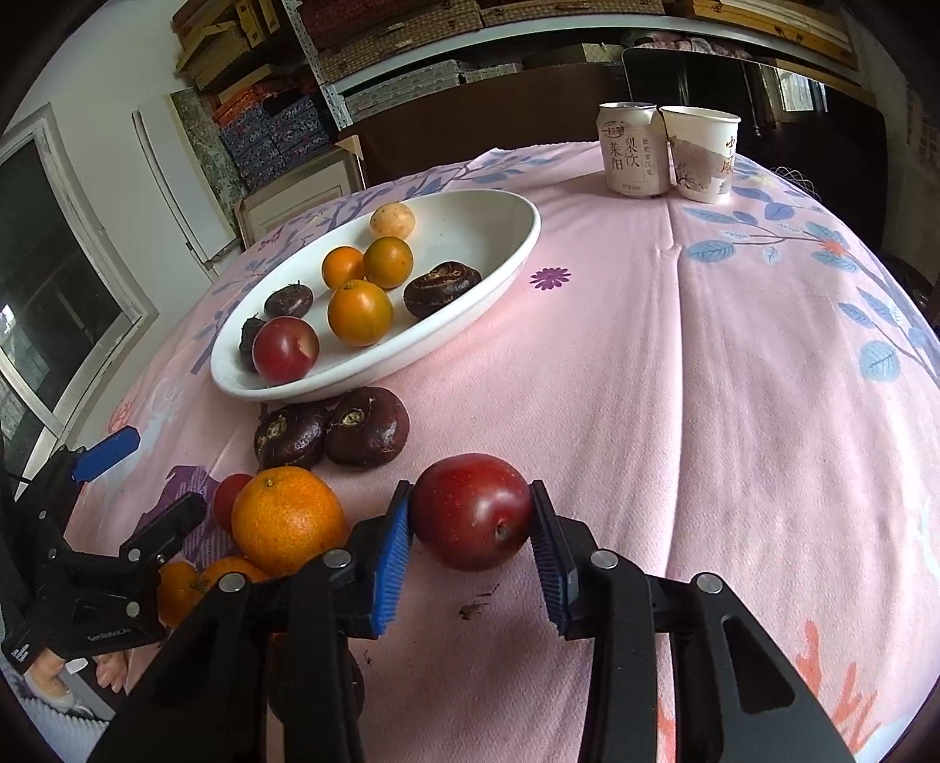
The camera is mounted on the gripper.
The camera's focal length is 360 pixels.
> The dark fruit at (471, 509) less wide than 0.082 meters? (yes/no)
Yes.
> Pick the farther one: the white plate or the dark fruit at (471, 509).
My answer is the white plate.
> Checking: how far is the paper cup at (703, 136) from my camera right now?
The camera is 0.185 meters from the paper cup at (703, 136).
